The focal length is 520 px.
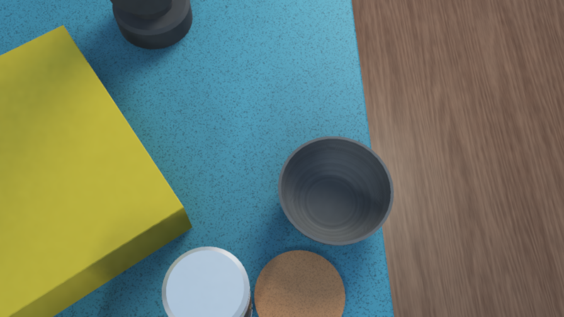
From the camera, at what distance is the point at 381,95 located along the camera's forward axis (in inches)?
66.43

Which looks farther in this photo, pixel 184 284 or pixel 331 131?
pixel 331 131

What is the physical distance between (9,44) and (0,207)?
242mm

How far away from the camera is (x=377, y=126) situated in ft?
5.38

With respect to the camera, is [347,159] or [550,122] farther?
[550,122]

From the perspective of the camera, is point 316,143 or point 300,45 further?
point 300,45

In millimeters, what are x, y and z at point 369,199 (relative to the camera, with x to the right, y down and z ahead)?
(91, 43, 539)

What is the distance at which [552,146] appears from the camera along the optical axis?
5.359 ft

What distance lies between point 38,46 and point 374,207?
1.256ft

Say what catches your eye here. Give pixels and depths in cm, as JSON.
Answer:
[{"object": "bowl", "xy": [335, 190], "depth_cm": 55.1}]

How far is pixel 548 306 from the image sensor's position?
56.39 inches

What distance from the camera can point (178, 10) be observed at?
0.60 meters

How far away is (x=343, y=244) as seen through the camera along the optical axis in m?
0.49

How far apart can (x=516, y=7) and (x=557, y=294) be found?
100.4cm

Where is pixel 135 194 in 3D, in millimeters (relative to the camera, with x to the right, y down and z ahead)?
(-135, 33, 477)

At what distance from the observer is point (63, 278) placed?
444 millimetres

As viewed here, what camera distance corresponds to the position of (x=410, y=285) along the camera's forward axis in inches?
56.81

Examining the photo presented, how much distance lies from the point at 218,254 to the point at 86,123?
20.5 centimetres
